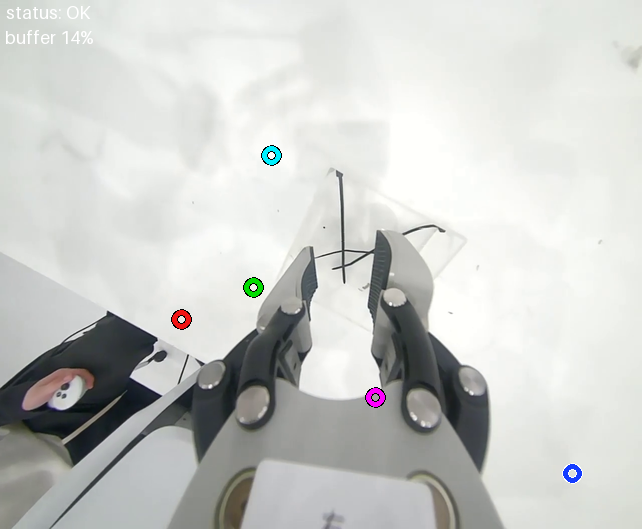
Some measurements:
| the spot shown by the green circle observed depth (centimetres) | 21 |
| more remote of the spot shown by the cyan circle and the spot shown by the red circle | spot shown by the red circle |
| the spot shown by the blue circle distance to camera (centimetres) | 24 |
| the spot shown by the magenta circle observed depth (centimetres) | 6 |
